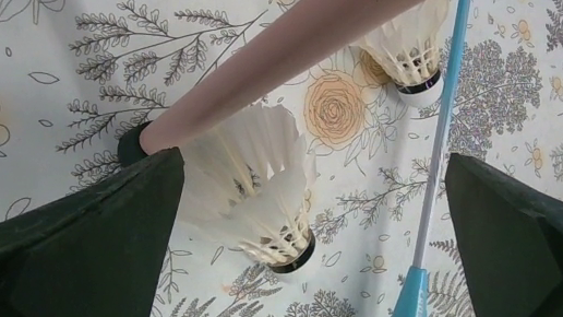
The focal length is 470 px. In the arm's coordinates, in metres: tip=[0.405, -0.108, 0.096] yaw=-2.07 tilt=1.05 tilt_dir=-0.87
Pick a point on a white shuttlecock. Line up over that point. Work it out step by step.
White shuttlecock: at (249, 165)
Going straight down, the gripper lands at: (255, 161)
Gap right in the image ≈ -0.002 m
Gap up in the image ≈ -0.002 m
Image right, in the arm's axes = (cos(yaw), sin(yaw)) = (cos(-2.07), sin(-2.07)) = (-0.479, -0.878)
Image up, in the arm's axes = (-sin(yaw), cos(yaw)) = (0.878, -0.479)
Move = gap right × image right + gap up × image up = -0.002 × (-0.479, -0.878) + (-0.002) × (0.878, -0.479) = (-0.001, 0.003) m
Goal = tip + move = (0.405, -0.108) + (-0.001, 0.003) = (0.404, -0.105) m
Distance to move = √((-0.001)² + 0.003²) = 0.003 m
Lined up before the move (within 0.02 m)? 0.003 < 0.02, so yes
